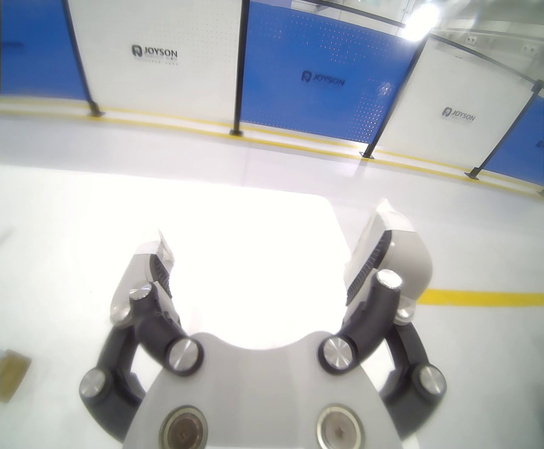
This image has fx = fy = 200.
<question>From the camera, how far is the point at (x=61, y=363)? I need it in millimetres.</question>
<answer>195</answer>
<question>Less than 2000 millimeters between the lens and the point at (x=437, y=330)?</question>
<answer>yes</answer>
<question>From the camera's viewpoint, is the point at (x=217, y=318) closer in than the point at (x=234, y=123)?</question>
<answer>yes</answer>
